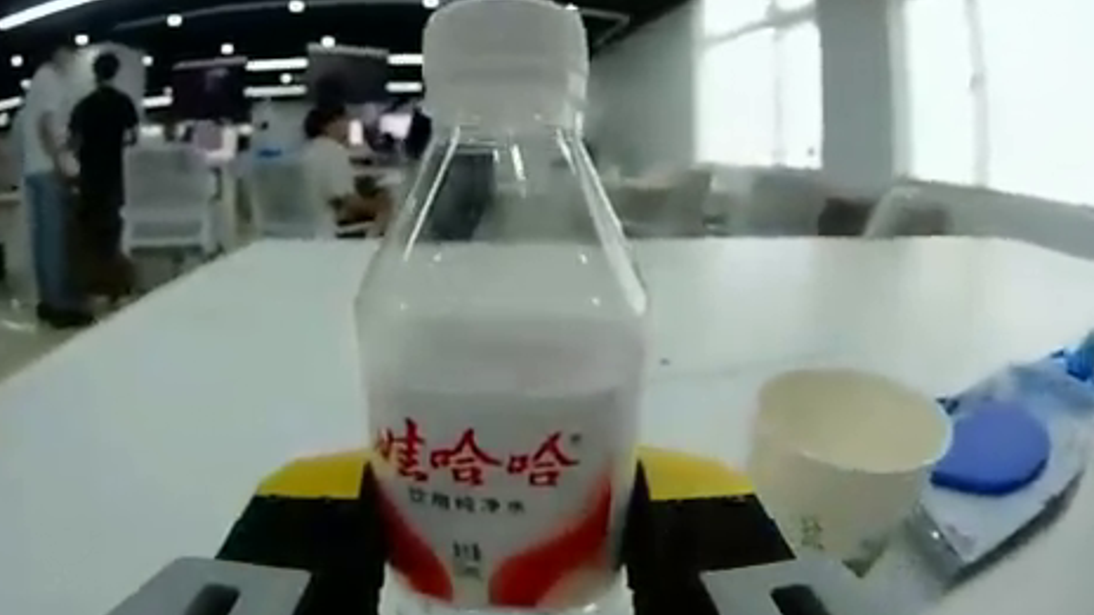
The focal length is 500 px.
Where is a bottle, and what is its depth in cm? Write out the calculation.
Pixel: (503, 300)
Edges: (361, 361), (642, 361)
Span in pixels = 642 - 361 = 281 px
Physical span ≈ 4.6 cm
Depth = focal length · physical span / span in pixels = 500 · 4.6 / 281 = 8.2 cm
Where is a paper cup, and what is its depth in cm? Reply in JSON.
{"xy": [847, 441], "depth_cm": 12.0}
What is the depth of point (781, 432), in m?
0.12
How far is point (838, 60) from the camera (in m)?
2.46
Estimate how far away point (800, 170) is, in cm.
291.1
